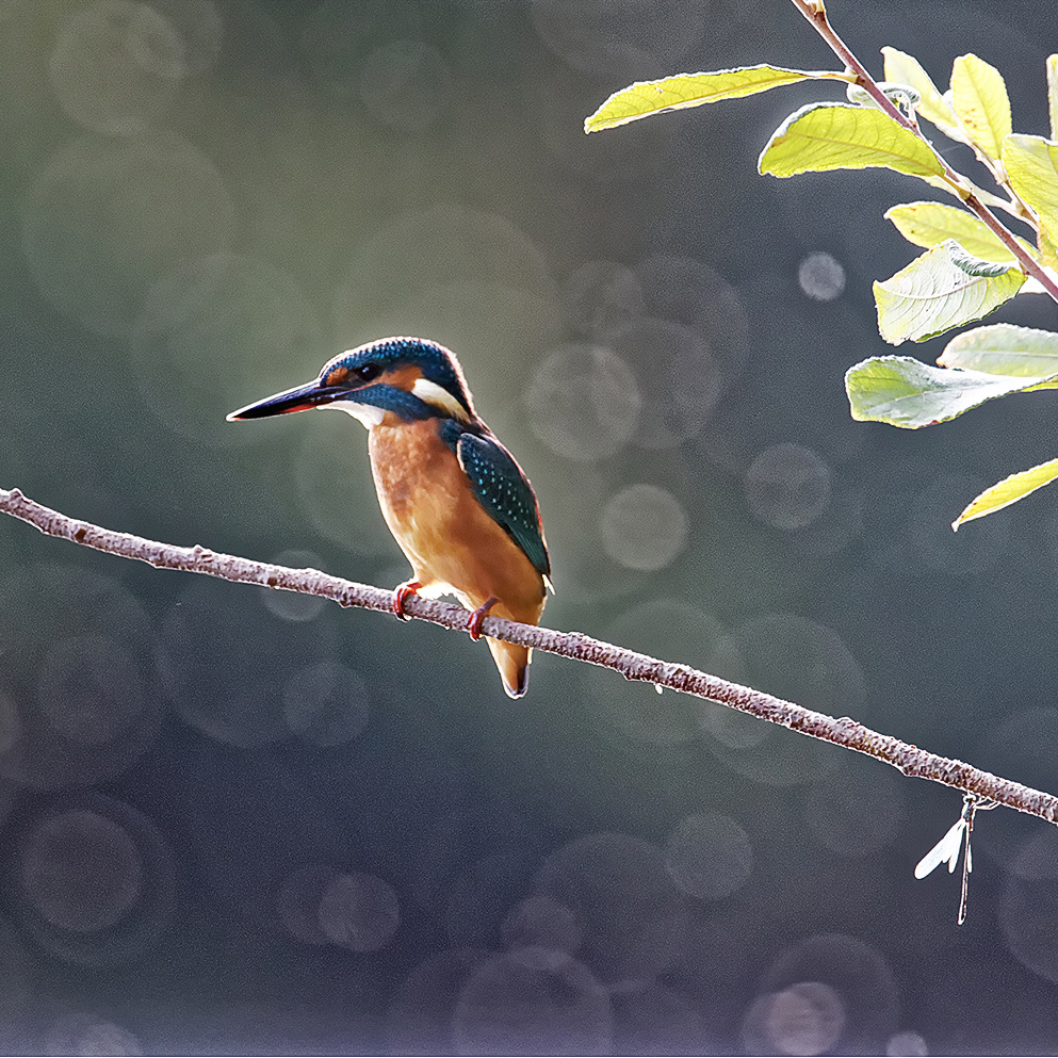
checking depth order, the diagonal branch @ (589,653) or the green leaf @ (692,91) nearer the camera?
the green leaf
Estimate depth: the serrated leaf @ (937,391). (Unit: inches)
approximately 22.9 in
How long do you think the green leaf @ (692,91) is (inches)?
approximately 3.4 in
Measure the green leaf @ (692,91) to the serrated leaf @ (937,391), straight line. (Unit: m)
approximately 0.130 m
